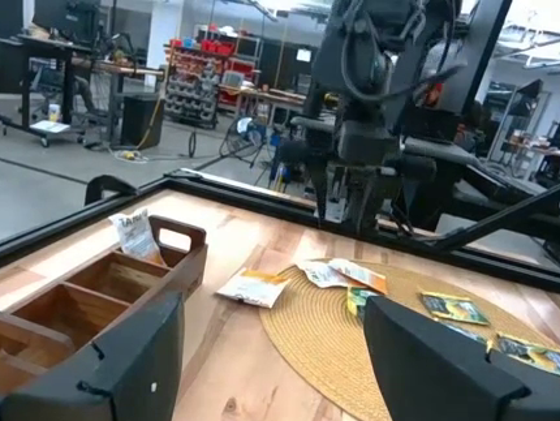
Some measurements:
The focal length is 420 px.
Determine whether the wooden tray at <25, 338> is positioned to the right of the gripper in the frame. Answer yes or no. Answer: No
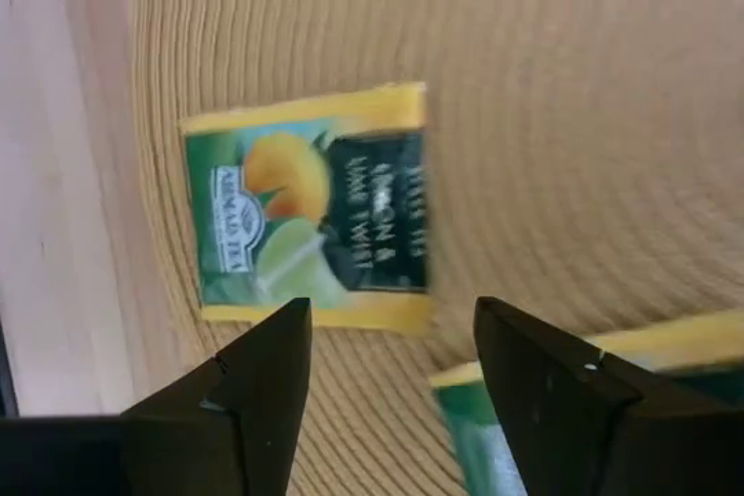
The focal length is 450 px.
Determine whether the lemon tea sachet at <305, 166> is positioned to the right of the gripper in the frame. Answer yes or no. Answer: No
